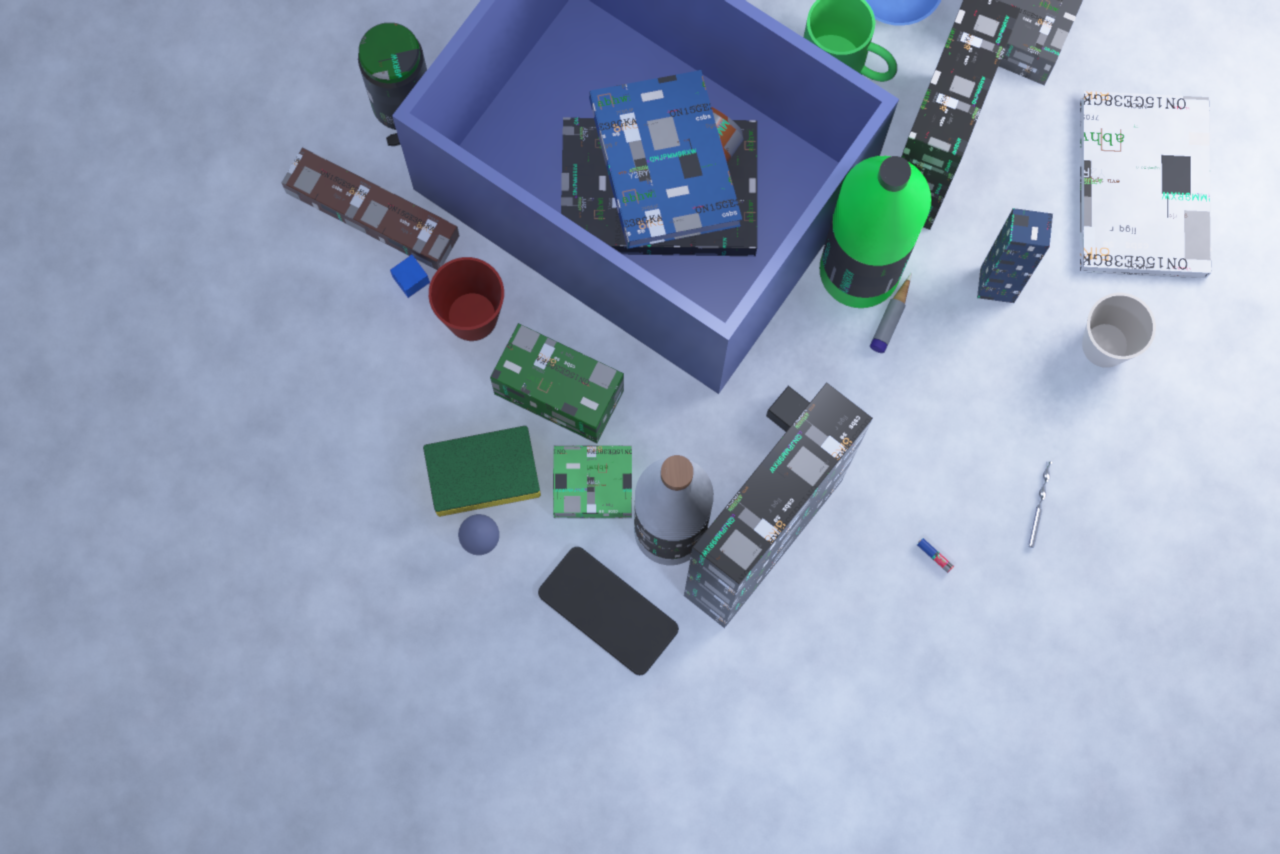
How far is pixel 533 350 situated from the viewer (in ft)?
7.284

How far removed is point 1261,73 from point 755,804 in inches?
38.39

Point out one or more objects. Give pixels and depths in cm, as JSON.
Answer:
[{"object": "box", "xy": [557, 383], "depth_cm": 221.3}]

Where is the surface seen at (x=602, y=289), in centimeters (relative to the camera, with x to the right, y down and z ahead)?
(-3.8, -14.1, 220.7)

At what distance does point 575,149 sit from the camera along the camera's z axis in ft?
7.592

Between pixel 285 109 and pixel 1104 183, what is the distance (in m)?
0.892

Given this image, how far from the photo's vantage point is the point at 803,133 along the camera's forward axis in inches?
91.92

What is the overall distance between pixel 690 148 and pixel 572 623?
50.4 cm

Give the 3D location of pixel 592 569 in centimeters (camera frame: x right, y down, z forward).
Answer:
(-4.9, 14.8, 223.9)

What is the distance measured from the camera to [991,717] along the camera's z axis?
221.6 cm

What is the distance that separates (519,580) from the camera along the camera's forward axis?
2244 millimetres

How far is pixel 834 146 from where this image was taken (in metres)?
2.312

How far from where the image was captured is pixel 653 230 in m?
2.183

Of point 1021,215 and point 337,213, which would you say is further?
point 337,213

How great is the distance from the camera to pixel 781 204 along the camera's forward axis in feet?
7.660

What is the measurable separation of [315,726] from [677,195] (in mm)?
657

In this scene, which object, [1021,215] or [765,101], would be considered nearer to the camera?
[1021,215]
